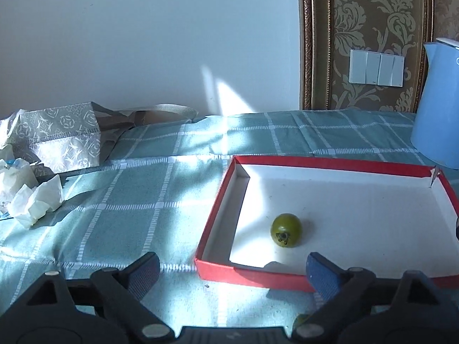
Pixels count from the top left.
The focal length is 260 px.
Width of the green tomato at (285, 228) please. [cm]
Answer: roughly 3 centimeters
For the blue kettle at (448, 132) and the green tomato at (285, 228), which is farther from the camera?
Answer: The blue kettle is the farther one.
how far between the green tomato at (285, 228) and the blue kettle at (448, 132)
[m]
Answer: They're about 0.38 meters apart.
